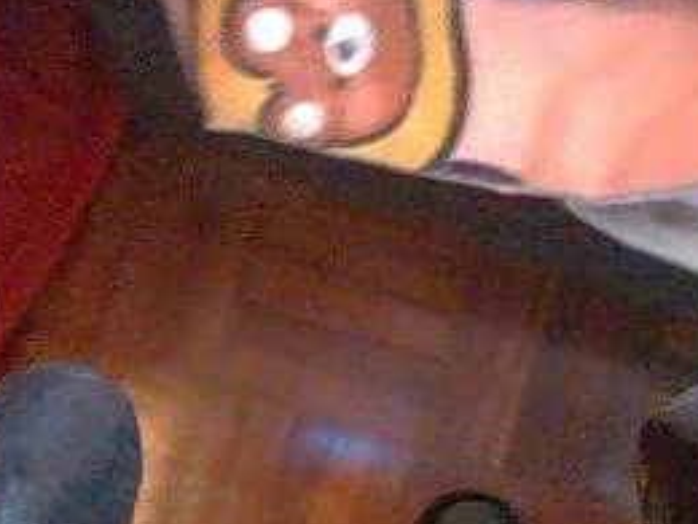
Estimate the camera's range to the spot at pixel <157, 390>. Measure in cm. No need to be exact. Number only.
65

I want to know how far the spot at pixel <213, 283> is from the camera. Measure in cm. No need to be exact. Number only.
66

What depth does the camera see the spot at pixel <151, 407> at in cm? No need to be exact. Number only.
65

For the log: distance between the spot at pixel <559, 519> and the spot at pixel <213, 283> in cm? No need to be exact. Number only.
25

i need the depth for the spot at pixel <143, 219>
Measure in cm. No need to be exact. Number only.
66

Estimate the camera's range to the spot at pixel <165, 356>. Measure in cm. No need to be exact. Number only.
66

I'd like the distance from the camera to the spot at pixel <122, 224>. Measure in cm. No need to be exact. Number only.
66

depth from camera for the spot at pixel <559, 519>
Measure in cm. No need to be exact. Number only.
65

